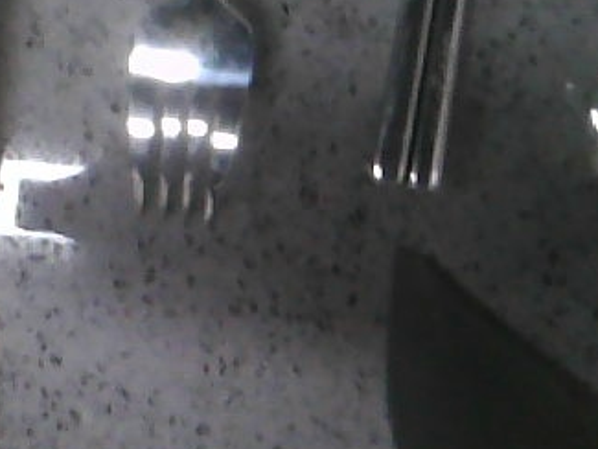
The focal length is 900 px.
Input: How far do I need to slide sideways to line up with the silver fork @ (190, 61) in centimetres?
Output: About 0.1 cm left.
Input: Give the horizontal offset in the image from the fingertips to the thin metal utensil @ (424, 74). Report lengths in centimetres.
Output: Approximately 4.8 cm right.
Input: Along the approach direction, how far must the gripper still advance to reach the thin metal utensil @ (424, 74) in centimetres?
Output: The thin metal utensil @ (424, 74) is 8.3 cm ahead.
